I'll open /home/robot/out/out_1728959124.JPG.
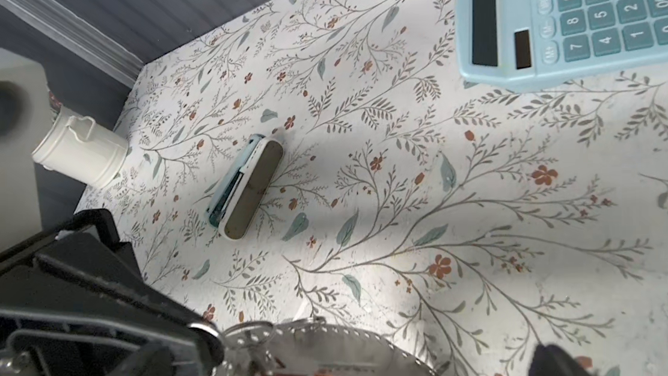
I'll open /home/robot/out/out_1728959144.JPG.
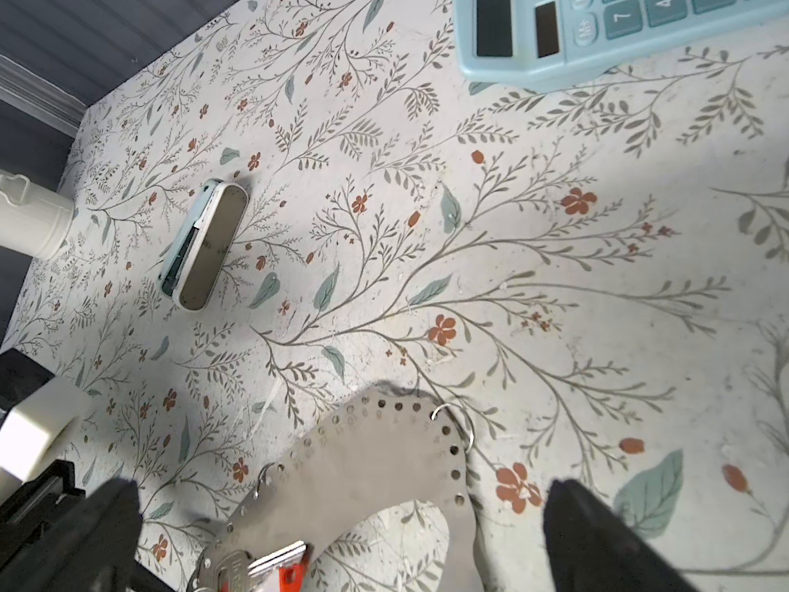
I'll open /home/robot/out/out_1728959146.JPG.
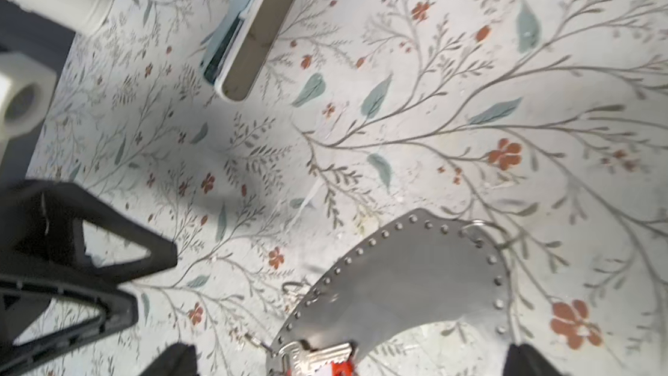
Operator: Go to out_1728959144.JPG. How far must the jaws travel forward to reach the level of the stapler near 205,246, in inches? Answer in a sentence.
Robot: Only counting the approach direction, the stapler near 205,246 is forward of the fingertip plane by 10.9 in.
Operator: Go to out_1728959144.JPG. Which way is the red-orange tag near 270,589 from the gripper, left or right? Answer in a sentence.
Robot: To grasp the red-orange tag near 270,589, the jaws have to slide left.
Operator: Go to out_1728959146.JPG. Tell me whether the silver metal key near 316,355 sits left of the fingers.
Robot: yes
